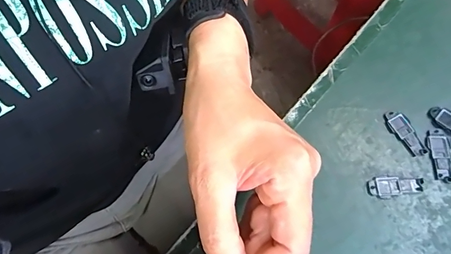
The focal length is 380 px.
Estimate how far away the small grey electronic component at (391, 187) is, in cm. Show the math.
Opposite edges: (366, 187), (423, 187)
True span ≈ 4.2 cm
Span in the image = 423 - 366 = 57 px
Distance from the camera = focal length · true span / span in the image = 380 · 4.2 / 57 = 28.0 cm
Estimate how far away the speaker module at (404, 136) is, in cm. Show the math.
Opposite edges: (387, 112), (425, 154)
True span ≈ 4.4 cm
Span in the image = √((425 - 387)² + (154 - 112)²) = 57 px
Distance from the camera = focal length · true span / span in the image = 380 · 4.4 / 57 = 29.3 cm
